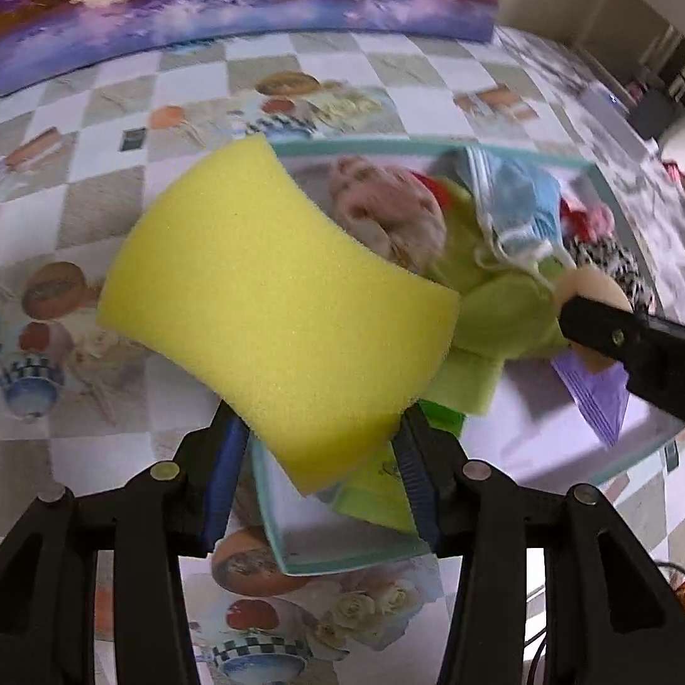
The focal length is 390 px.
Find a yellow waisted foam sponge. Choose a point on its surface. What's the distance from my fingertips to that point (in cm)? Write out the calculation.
Where the fingertips would meet: at (314, 400), depth ≈ 13.1 cm
Yellow waisted foam sponge: at (273, 302), depth ≈ 10.1 cm
Forward = object depth − fingertip depth = 10.1 − 13.1 = -3.0 cm
Right of the fingertips ≈ -1.1 cm
Down from the fingertips ≈ -3.4 cm
Distance = √(forward² + right² + down²) = √((-3.0)² + (-1.1)² + (-3.4)²) = 4.7 cm
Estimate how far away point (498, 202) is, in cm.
21.1
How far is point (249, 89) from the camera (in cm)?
28.5
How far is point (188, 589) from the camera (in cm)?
14.7
